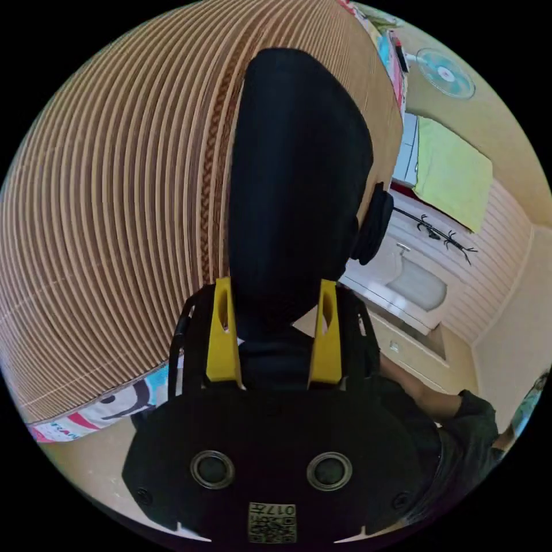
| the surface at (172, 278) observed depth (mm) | 147 |
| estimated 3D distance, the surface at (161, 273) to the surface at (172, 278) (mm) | 14 |
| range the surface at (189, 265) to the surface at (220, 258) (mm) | 40 |
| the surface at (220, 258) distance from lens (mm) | 187 |
